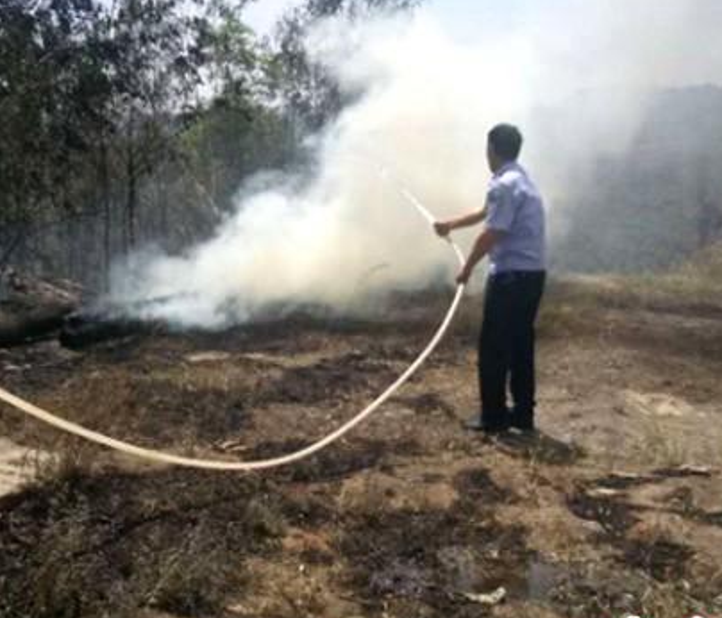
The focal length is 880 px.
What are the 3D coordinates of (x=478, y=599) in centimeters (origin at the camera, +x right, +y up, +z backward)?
(48, -121, -374)

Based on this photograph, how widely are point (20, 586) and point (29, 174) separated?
390 inches

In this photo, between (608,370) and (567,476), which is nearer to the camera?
(567,476)

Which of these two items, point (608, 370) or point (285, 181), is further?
point (285, 181)

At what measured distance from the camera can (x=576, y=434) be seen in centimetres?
625

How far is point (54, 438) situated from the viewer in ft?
17.2

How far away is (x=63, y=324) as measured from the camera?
34.5 ft

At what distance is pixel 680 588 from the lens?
3862mm

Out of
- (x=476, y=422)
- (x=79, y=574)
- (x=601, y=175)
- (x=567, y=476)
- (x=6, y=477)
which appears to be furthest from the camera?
(x=601, y=175)

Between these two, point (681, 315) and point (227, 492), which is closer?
point (227, 492)

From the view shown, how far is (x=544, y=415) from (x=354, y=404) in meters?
1.44

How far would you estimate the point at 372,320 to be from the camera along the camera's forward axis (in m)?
10.7

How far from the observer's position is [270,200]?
44.1 ft

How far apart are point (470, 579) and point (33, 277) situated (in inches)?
455

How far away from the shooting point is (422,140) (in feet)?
43.7

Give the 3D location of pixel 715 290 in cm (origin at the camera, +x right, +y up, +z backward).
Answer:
(538, 29, -1381)

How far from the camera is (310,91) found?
61.4 feet

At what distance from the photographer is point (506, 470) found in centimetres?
530

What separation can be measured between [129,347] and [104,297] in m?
3.77

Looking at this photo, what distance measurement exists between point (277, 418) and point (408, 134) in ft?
25.7

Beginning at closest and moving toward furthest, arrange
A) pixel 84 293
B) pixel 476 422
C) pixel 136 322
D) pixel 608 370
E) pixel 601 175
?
pixel 476 422 < pixel 608 370 < pixel 136 322 < pixel 84 293 < pixel 601 175

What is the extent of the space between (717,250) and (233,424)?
15312mm

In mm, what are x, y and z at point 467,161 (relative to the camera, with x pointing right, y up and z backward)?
(1579, 2204, -13277)
